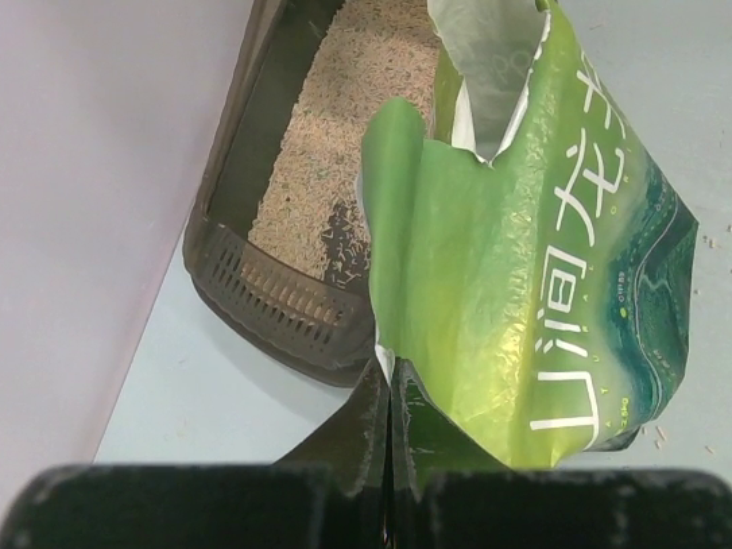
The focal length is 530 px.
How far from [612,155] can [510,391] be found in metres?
0.11

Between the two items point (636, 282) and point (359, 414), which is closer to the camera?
point (359, 414)

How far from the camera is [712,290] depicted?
335mm

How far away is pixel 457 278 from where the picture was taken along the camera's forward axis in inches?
6.23

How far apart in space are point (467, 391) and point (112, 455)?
615mm

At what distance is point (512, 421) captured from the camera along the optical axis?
163mm

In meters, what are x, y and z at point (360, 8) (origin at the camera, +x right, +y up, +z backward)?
(-0.005, 0.255, -0.512)

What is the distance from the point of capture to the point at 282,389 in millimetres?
514

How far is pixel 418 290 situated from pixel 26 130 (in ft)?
1.57

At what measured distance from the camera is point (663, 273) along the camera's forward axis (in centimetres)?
26.2

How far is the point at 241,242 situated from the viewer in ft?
1.55

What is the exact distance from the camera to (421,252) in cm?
14.8

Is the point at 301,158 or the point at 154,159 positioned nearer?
the point at 301,158

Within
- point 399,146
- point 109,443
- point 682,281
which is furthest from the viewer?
point 109,443

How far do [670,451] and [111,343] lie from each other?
1.907 feet

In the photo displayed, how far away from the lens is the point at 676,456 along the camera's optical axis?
1.087 ft

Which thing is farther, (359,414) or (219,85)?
(219,85)

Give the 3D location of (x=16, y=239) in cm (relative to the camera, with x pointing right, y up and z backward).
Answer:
(-32.7, 3.2, -51.0)

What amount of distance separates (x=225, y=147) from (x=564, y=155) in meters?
0.36

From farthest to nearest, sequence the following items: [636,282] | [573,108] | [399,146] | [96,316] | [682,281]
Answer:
[96,316]
[682,281]
[636,282]
[573,108]
[399,146]

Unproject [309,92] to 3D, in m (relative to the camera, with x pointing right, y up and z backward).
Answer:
(-0.055, 0.180, -0.531)

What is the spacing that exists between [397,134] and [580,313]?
0.370ft

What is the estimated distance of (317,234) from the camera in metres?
0.51
